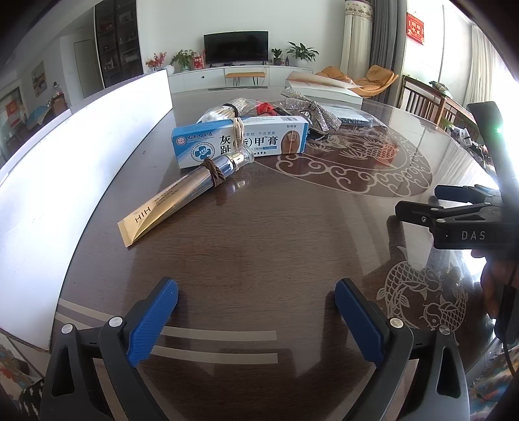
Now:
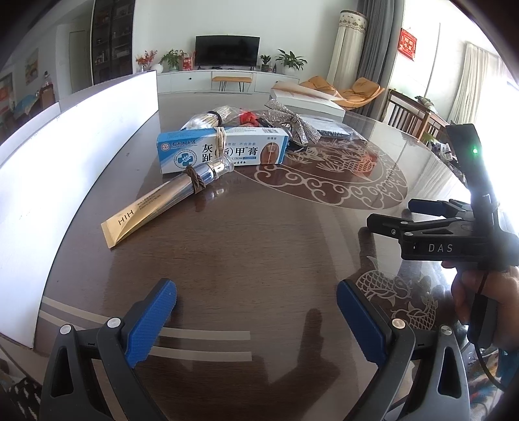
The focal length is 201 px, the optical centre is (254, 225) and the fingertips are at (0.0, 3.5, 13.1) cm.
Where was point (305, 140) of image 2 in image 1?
[325, 127]
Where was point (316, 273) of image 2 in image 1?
[345, 266]
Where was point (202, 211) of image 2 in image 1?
[224, 205]
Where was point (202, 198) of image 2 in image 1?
[223, 191]
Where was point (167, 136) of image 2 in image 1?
[182, 130]
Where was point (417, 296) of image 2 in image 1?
[448, 288]
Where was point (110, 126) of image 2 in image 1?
[123, 125]
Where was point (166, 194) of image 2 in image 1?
[184, 188]
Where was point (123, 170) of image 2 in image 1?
[139, 169]
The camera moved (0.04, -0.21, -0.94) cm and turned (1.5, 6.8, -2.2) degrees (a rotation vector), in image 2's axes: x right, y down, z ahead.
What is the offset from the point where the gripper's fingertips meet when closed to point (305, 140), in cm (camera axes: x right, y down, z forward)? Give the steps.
Same point in image 1: (325, 127)
Lens distortion: too large to triangulate
Estimated depth ≈ 24.7 cm
Right of the camera ≈ 6.9 cm
Down from the camera ≈ -11.5 cm
Offset = (right, down, depth) - fingertips = (6.9, -11.5, 24.7) - (0.0, 3.5, 13.1) = (6.9, -15.0, 11.6) cm
If I closed now, would that point be between the fingertips? no
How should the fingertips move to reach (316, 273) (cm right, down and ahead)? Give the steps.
Same point in image 1: (345, 266)
Lens distortion: small
Corrected for the turn = (345, 266) rotated by (-1.5, -6.8, 2.2) degrees = (316, 272)
Shift in y = 272 - 273 = -1 px, too small to triangulate
Estimated depth ≈ 14.4 cm
Right of the camera ≈ 4.7 cm
Down from the camera ≈ 3.7 cm
Offset = (right, down, depth) - fingertips = (4.7, 3.7, 14.4) - (0.0, 3.5, 13.1) = (4.7, 0.2, 1.3) cm
If I closed now, would that point be between the fingertips? maybe
